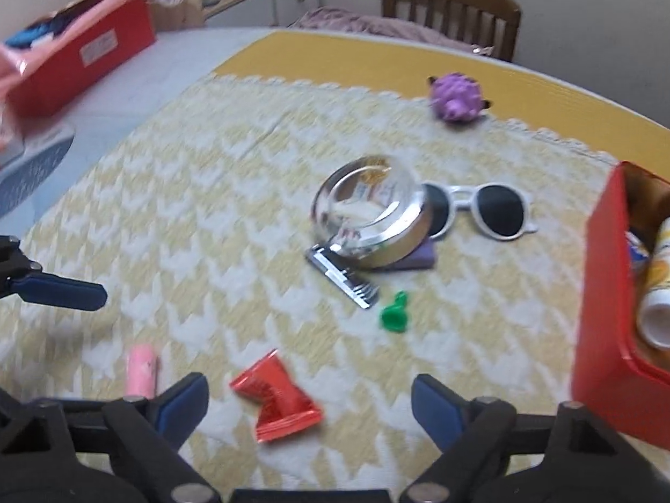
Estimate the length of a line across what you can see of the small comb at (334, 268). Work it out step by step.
Physical size ≈ 5.6 cm
Endpoints: (310, 248), (375, 303)
Apparent size = √((375 - 310)² + (303 - 248)²) = 85 px
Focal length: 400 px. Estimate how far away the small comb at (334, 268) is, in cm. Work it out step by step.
Depth = focal length × physical size / apparent size = 400 × 5.6 / 85 = 26.4 cm
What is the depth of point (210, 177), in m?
0.33
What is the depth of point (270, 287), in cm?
25.6
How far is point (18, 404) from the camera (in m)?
0.12
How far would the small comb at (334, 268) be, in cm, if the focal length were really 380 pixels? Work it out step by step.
Depth = focal length × physical size / apparent size = 380 × 5.6 / 85 = 25.0 cm
